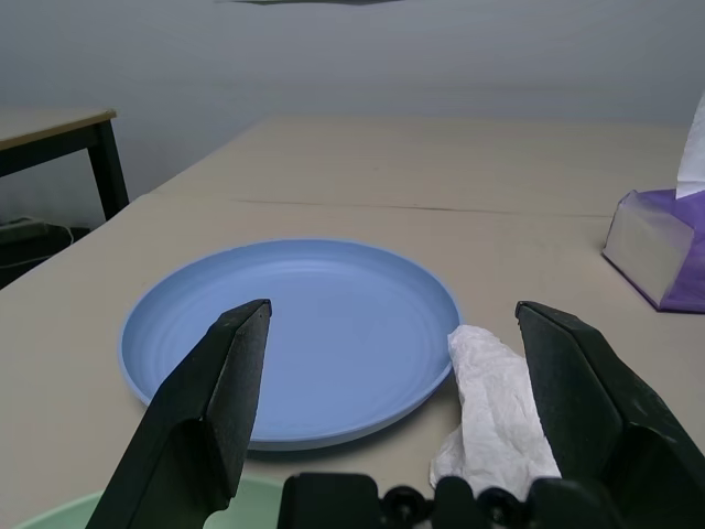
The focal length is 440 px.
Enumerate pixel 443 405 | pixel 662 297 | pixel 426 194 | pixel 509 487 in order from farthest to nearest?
1. pixel 426 194
2. pixel 662 297
3. pixel 443 405
4. pixel 509 487

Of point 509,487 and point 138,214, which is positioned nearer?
point 509,487

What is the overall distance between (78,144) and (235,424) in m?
1.105

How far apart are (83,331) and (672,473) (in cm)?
30.0

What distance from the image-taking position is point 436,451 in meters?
0.195

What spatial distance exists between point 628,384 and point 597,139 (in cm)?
85.6

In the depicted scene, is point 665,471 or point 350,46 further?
point 350,46

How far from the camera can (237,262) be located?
31.8cm

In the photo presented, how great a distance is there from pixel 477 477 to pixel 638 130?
959mm

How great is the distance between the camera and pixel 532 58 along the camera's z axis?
45.06 inches

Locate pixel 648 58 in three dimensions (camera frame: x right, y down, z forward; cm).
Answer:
(76.4, -53.1, 110.6)

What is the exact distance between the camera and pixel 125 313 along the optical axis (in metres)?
0.289

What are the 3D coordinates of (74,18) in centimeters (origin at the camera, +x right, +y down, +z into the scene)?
(-84.5, -74.9, 130.2)

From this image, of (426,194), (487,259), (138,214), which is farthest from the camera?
(426,194)

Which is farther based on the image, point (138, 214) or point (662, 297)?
point (138, 214)

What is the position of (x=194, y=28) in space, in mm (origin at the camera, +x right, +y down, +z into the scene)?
(-466, -698, 1266)

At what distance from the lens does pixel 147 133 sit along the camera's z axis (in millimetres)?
1465

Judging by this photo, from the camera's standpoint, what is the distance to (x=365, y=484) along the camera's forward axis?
61mm

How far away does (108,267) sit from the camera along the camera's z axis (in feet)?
1.141

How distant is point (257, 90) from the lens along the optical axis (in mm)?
1330

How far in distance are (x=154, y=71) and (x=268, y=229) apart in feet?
4.014

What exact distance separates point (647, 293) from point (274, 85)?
123.7cm

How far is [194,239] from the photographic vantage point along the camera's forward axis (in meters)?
0.396
